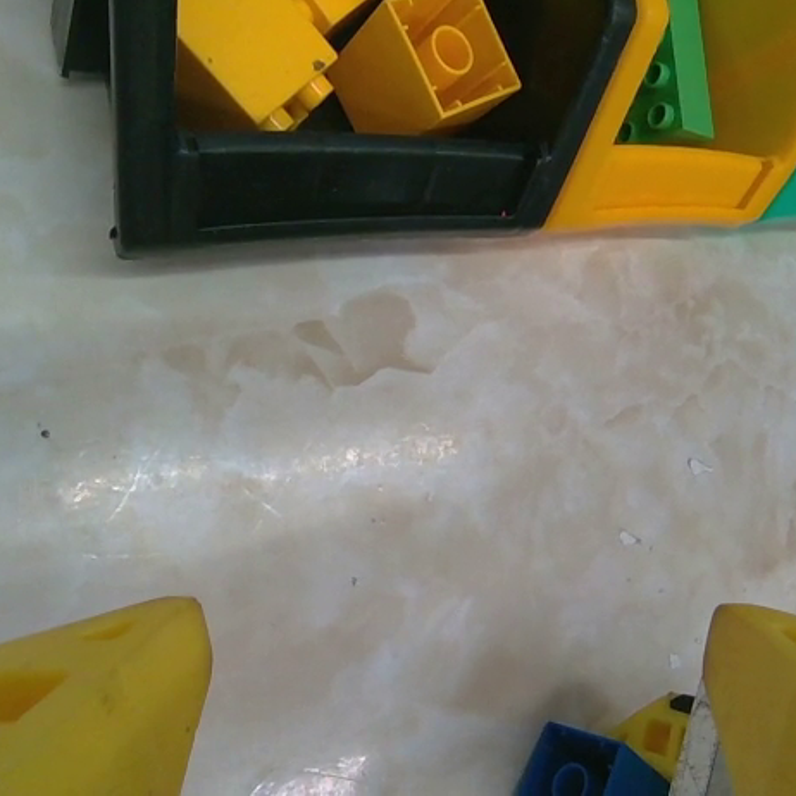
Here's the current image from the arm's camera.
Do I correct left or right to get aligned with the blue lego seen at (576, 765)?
My answer: right.

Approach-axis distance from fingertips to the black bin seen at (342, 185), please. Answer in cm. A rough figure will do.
Around 10 centimeters to go.

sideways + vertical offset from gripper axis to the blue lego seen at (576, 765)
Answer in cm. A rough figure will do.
The sideways and vertical offset from the gripper's axis to the blue lego seen at (576, 765) is 4 centimeters right and 13 centimeters down.

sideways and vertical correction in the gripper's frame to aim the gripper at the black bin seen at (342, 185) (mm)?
Aligning the claw with the black bin seen at (342, 185) in the tool frame takes 28 millimeters left and 44 millimeters up.

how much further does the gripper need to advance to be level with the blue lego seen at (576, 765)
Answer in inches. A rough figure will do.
About 3 inches.

